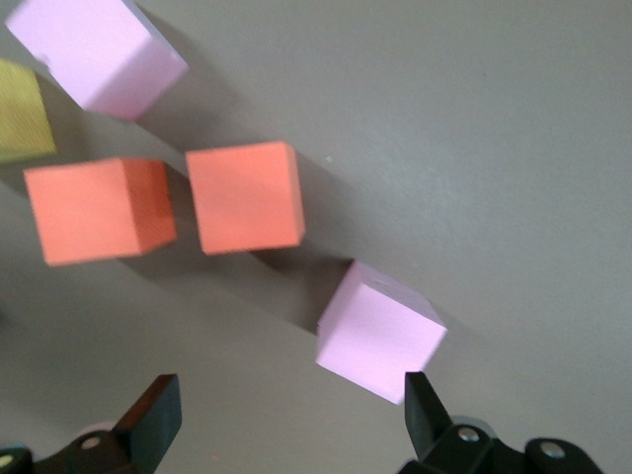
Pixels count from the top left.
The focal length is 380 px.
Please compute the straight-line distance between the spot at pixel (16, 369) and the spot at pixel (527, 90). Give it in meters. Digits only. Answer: 0.457
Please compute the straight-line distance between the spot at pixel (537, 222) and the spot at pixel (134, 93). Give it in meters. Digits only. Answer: 0.299
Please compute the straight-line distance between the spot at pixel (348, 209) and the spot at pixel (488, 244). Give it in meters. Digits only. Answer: 0.109
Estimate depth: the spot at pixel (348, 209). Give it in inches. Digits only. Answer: 11.3
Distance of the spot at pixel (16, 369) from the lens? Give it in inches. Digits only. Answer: 12.4
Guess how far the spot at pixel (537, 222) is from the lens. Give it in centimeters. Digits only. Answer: 28.3
